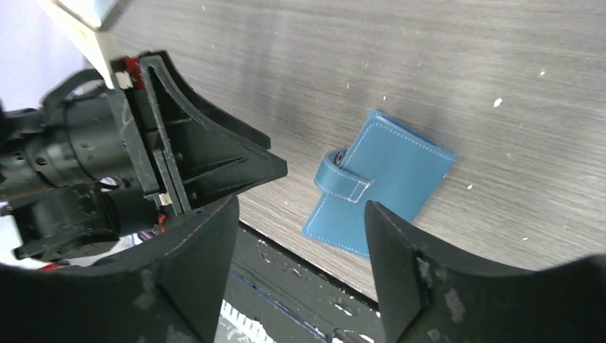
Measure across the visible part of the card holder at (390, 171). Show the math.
Actual size: about 10.9 cm
Edges: (330, 243), (410, 129)
Size in pixels = sqrt((410 - 330)^2 + (243 - 129)^2) = 139 px
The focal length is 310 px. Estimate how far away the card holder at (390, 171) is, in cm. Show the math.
Depth = focal length * actual size / size in pixels = 310 * 10.9 / 139 = 24.3 cm
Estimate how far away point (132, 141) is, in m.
0.19
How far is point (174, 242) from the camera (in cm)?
9.1
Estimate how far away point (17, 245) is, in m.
0.29
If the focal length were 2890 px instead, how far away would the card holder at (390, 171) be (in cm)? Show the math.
Depth = focal length * actual size / size in pixels = 2890 * 10.9 / 139 = 226.6 cm
